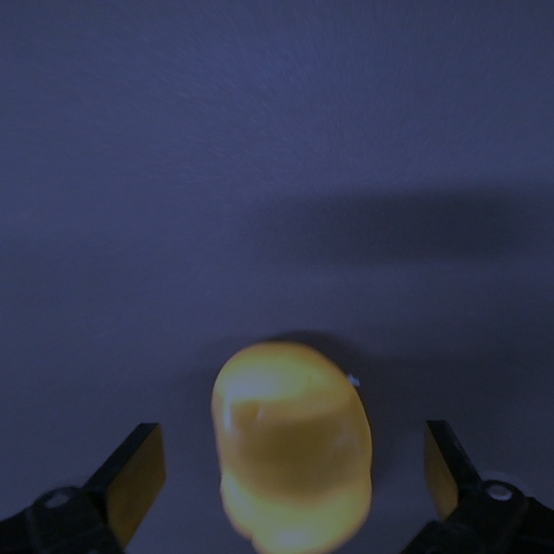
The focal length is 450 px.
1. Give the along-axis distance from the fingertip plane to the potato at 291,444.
~0.2 inches
